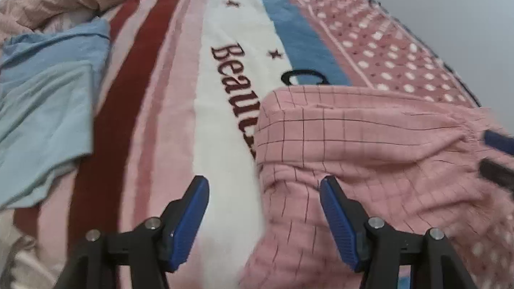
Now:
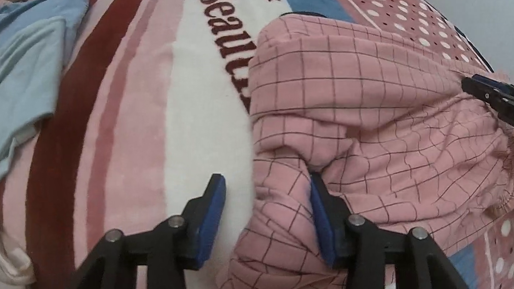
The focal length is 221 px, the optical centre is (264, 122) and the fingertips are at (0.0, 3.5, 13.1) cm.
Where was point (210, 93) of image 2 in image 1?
[227, 147]
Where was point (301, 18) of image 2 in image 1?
[292, 90]
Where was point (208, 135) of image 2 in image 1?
[227, 180]
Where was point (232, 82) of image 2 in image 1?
[244, 139]
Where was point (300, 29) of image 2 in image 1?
[288, 102]
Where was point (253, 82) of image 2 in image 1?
[256, 141]
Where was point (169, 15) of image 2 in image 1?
[188, 70]
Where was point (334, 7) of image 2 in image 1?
[329, 62]
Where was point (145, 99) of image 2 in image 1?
[176, 150]
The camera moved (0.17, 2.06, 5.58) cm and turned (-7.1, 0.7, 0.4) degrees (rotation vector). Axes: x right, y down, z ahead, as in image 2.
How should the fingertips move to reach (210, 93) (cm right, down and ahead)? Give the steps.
Match in image 1: (227, 147)
Lens distortion: small
Corrected for the turn = (227, 147) rotated by (7.1, -0.7, -0.4) degrees = (225, 120)
Parallax in y = 120 - 93 = 27 px
Pixels from centre = 120 - 122 = -2 px
Depth = (focal length * move down - pixels from centre * move ahead) / parallax = (221 * 2.06 - (-2) * 5.58) / 27 = (455.26 - (-11.16)) / 27 = 466.42 / 27 = 17.3 cm
Right of the camera = (x - centre x) * depth / focal length = (210 - 264) * 17.3 / 221 = -4.2 cm
Down from the camera = (y - centre y) * depth / focal length = (93 - 122) * 17.3 / 221 = -2.3 cm
Offset = (right, down, depth) - fingertips = (-4.2, -2.3, 17.3) - (0.0, 3.5, 13.1) = (-4.2, -5.8, 4.2) cm
Between the fingers? no
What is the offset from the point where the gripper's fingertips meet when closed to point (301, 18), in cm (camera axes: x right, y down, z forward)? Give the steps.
Match in image 1: (292, 90)
Lens distortion: too large to triangulate
Estimated depth ~ 14.9 cm
Right of the camera ~ 2.8 cm
Down from the camera ~ -7.6 cm
Offset = (right, down, depth) - fingertips = (2.8, -7.6, 14.9) - (0.0, 3.5, 13.1) = (2.8, -11.1, 1.8) cm
Between the fingers? no
